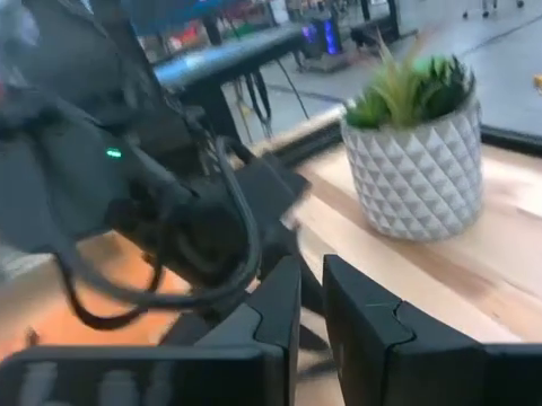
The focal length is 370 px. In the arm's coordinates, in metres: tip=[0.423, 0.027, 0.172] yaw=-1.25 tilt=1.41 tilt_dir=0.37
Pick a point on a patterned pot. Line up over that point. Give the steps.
Patterned pot: pixel (416, 164)
Going straight down, the gripper lands: below the image
Offset right in the image ≈ 0.095 m
Offset up in the image ≈ 0.226 m
Image right, in the arm's axes = (cos(yaw), sin(yaw)) = (cos(-1.25), sin(-1.25)) = (0.315, -0.949)
Image up, in the arm's axes = (-sin(yaw), cos(yaw)) = (0.949, 0.315)
Move = offset right · image right + offset up · image up = 0.095 · (0.315, -0.949) + 0.226 · (0.949, 0.315) = (0.244, -0.019) m
Target = tip + move = (0.423, 0.027) + (0.244, -0.019) = (0.667, 0.008) m
Distance to move = √(0.244² + (-0.019)²) = 0.245 m
Already lined up (within 0.02 m)? 0.245 ≥ 0.02, so no
